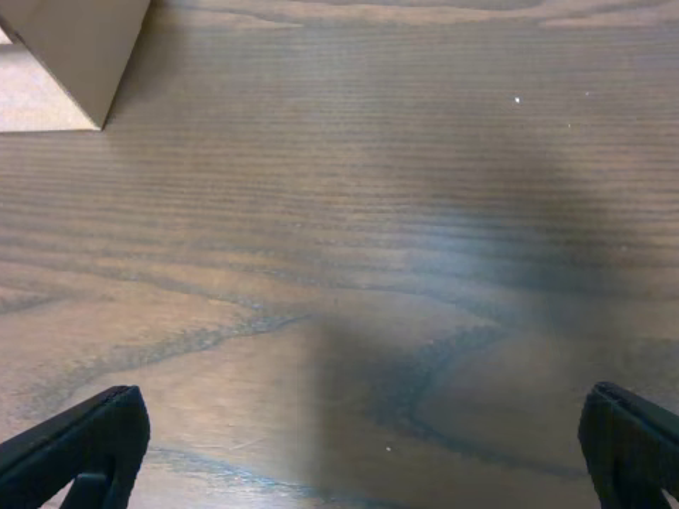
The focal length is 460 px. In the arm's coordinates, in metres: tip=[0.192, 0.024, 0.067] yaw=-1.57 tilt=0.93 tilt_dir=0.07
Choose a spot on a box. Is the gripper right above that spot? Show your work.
Box: at (17, 58)
Going straight down, the gripper lands at: (380, 454)
Error right in the picture: about -0.158 m
Error up in the picture: about 0.157 m
Picture right, in the arm's axes = (cos(yaw), sin(yaw)) = (cos(-1.57), sin(-1.57)) = (0.001, -1.000)
Picture up, in the arm's axes = (-sin(yaw), cos(yaw)) = (1.000, 0.001)
Move = error right * picture right + error up * picture up = -0.158 * (0.001, -1.000) + 0.157 * (1.000, 0.001) = (0.157, 0.158) m
Goal = tip + move = (0.192, 0.024) + (0.157, 0.158) = (0.349, 0.182) m
Length of the move = sqrt(0.157^2 + 0.158^2) = 0.223 m
Lined up (within 0.02 m)? 0.223 >= 0.02, so no
